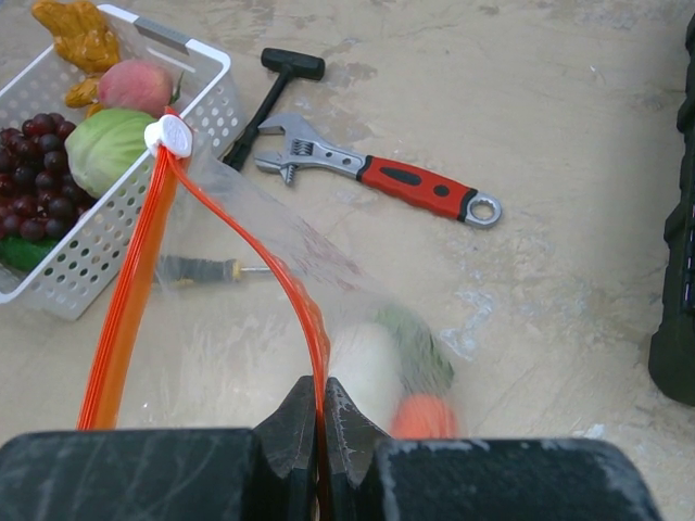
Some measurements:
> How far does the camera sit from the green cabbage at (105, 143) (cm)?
It's 41.4 cm away.
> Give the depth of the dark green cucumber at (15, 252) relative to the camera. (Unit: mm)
Looks like 438 mm.
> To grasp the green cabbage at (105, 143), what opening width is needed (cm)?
8.4 cm
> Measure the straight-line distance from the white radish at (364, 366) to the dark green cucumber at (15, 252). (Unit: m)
The distance is about 0.346 m.
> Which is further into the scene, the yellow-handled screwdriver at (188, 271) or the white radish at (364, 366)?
The yellow-handled screwdriver is deeper.
